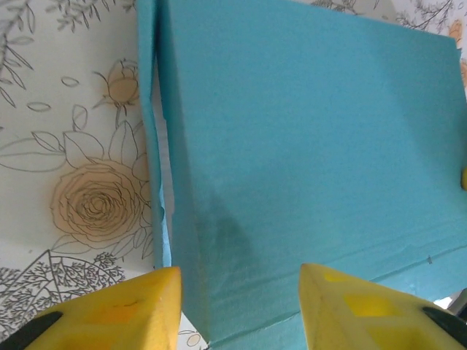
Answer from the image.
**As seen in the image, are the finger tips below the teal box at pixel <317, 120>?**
Yes.

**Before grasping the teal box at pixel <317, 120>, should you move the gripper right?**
Yes

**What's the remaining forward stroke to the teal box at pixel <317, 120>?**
2.2 in or so.

